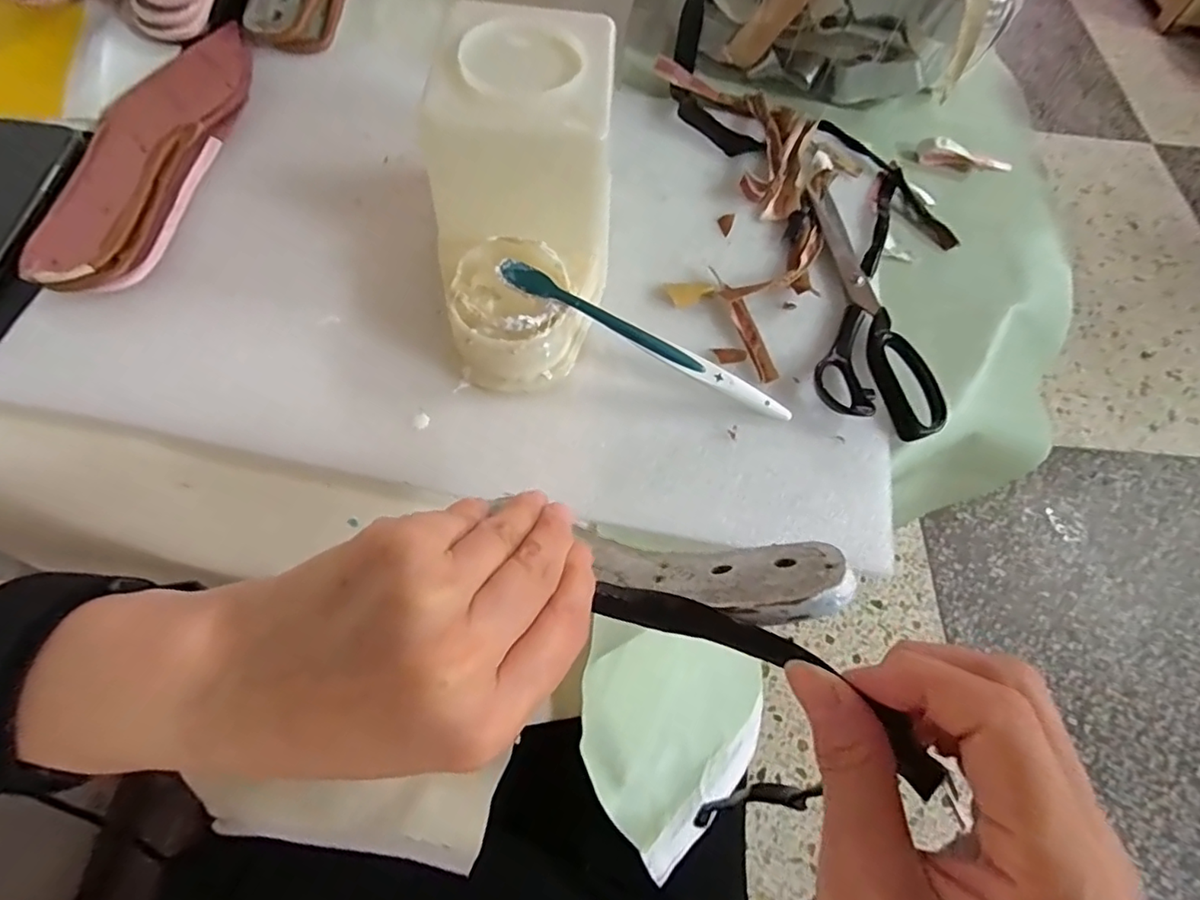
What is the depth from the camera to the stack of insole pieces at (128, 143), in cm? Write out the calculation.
Edge pixels: (230, 23), (68, 291)
Physical span parallel to the image plane ≈ 21.6 cm
Span in the image = sqrt((230 - 68)^2 + (291 - 23)^2) = 313 px
Focal length ≈ 590 px
Depth = focal length * physical span / span in the image = 590 * 21.6 / 313 = 40.7 cm
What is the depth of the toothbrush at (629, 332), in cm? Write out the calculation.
Edge pixels: (499, 265), (791, 413)
Physical span parallel to the image plane ≈ 18.9 cm
Span in the image = sqrt((791 - 499)^2 + (413 - 265)^2) = 327 px
Depth = focal length * physical span / span in the image = 590 * 18.9 / 327 = 34.1 cm
